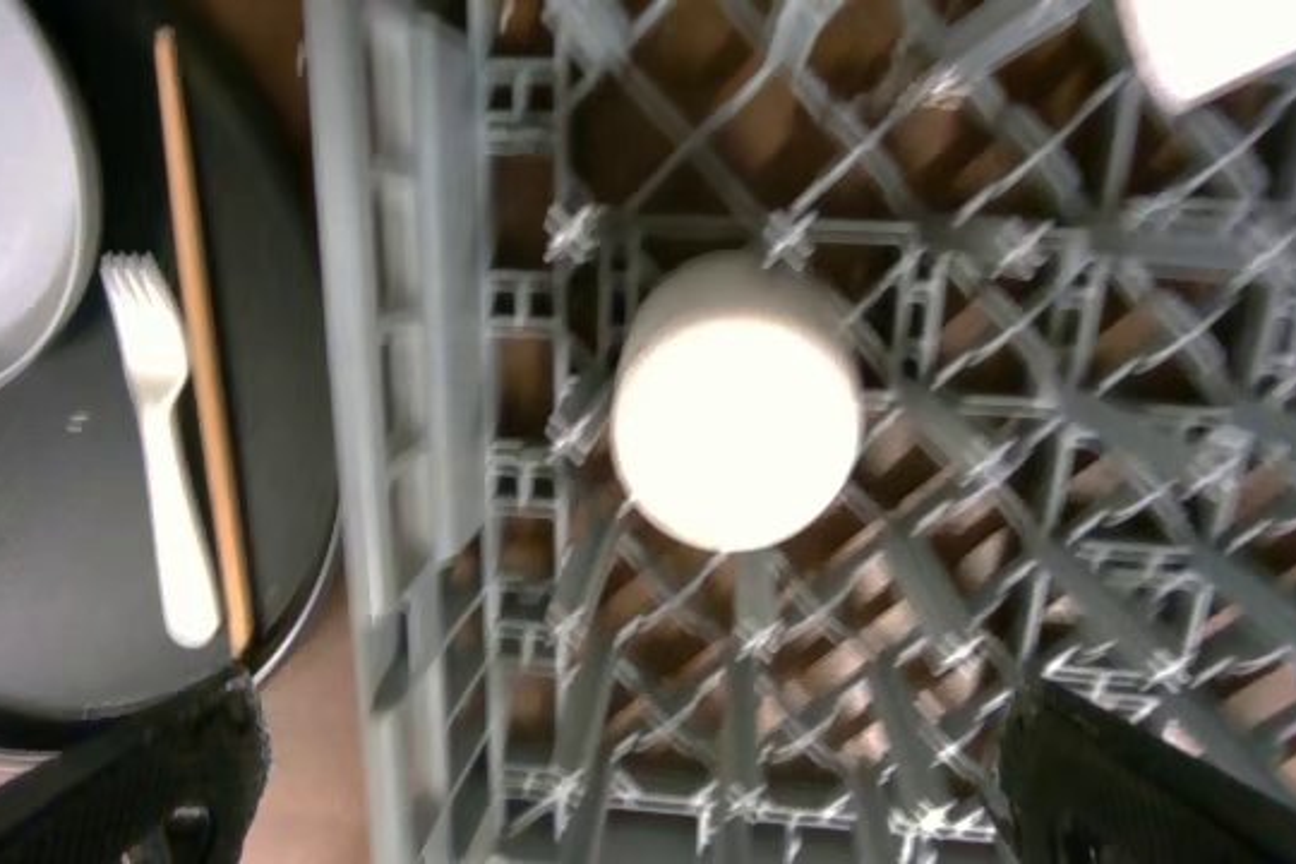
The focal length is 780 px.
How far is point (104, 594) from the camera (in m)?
0.34
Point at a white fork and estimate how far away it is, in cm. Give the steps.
Position in the image: (150, 332)
Edge pixels: (133, 255), (204, 642)
Span in the image = sqrt((204 - 133)^2 + (642 - 255)^2) = 393 px
Actual span: about 16.5 cm
Distance from the camera = focal length * actual span / span in the image = 780 * 16.5 / 393 = 32.7 cm
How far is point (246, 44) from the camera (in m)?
0.27
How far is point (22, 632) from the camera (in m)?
0.35
